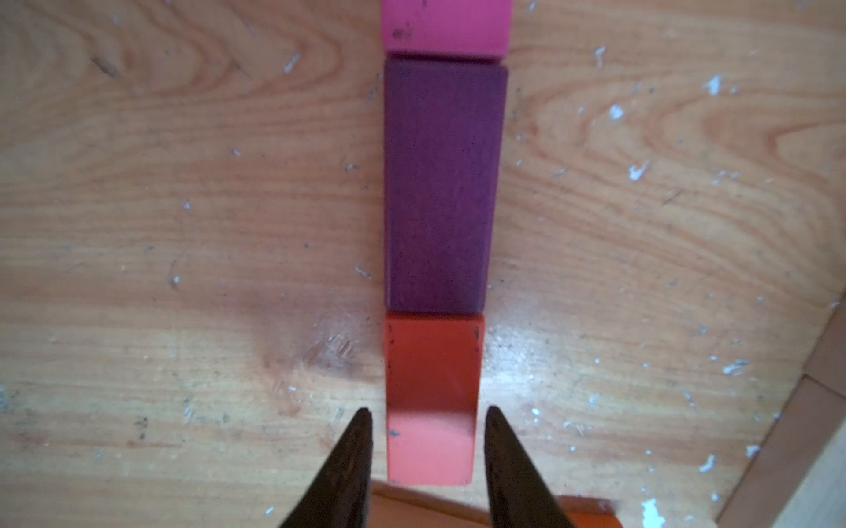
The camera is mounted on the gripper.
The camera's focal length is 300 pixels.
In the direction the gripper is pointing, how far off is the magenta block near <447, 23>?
0.018 m
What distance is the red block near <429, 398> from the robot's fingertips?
0.012 m
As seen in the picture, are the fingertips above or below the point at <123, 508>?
above
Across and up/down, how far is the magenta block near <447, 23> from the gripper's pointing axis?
right 0.004 m and up 0.101 m
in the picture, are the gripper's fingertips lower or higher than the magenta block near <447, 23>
lower
